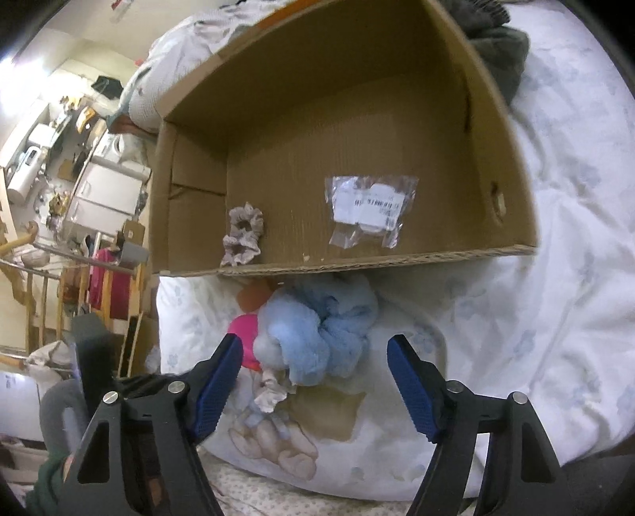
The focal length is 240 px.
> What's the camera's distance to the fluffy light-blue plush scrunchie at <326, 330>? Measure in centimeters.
15.2cm
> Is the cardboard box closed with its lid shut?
No, it is open.
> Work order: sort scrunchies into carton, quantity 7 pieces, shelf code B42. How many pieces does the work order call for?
The work order calls for 7 pieces.
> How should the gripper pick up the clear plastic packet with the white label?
Pinch it gently by its middle so that the thin plastic doesn't slip or tear.
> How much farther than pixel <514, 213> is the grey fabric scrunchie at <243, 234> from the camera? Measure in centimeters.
17.0cm
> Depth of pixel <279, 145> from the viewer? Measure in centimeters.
23.4cm
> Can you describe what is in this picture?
A black gripper with blue pads is held over a bed with patterned white bedding, where soft, colourful fabric items lie beside an open cardboard box holding a scrunchie and a small clear plastic packet, with a cluttered room behind.
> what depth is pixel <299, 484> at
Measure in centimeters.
17.4cm
